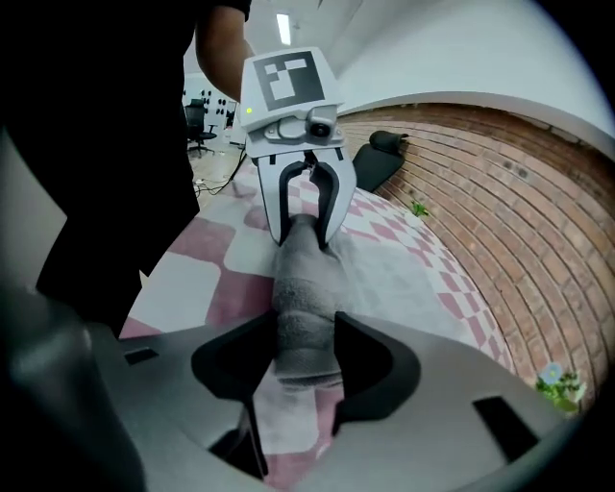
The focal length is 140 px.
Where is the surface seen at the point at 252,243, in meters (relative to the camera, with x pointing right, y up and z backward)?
(-0.068, -0.002, -0.167)

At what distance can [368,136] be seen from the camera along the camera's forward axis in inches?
50.08

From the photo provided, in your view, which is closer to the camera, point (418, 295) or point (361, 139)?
point (418, 295)

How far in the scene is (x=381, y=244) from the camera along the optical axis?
28.0 cm

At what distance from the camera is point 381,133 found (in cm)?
86.5

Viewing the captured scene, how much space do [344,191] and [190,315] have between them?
0.181m

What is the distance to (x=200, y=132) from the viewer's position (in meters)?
2.065

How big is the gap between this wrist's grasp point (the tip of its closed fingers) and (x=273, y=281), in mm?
46

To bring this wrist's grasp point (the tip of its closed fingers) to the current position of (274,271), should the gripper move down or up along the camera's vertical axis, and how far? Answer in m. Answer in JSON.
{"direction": "up", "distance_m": 0.022}

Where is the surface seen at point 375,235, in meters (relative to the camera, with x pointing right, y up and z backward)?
(0.143, 0.014, -0.297)

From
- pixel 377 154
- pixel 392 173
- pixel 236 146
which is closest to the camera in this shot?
pixel 392 173

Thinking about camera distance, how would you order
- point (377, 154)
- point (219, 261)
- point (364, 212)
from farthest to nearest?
1. point (377, 154)
2. point (364, 212)
3. point (219, 261)

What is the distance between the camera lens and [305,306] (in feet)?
0.314

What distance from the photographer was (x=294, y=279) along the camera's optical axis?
0.107 metres

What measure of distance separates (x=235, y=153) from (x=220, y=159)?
82.6cm

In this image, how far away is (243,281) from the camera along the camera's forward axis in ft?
0.422

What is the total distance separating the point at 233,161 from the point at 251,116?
3223 millimetres

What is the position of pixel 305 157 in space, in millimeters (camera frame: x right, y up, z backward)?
(-4, 93, -144)

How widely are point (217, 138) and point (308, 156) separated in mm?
4968

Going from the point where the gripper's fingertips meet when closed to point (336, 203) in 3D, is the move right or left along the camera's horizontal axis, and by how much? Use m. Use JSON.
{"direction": "right", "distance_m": 0.036}

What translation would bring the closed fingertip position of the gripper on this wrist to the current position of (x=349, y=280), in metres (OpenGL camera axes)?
(0.048, 0.014, -0.036)

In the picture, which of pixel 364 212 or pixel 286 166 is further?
pixel 364 212

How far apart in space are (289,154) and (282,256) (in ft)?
0.334

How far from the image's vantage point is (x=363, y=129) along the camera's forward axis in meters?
1.383

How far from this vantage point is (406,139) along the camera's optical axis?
0.773 m

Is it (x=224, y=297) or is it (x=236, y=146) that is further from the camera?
(x=236, y=146)

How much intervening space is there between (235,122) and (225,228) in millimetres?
4907
